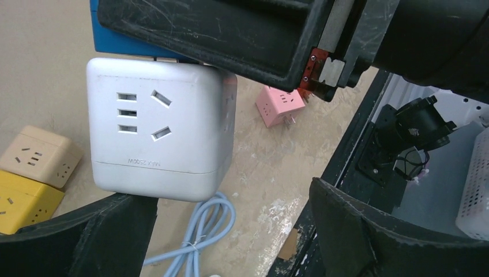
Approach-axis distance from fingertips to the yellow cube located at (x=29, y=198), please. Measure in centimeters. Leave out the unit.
5.5

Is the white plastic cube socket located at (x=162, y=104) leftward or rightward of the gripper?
left

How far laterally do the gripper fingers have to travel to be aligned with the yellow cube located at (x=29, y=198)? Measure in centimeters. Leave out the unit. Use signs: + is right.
-23.8

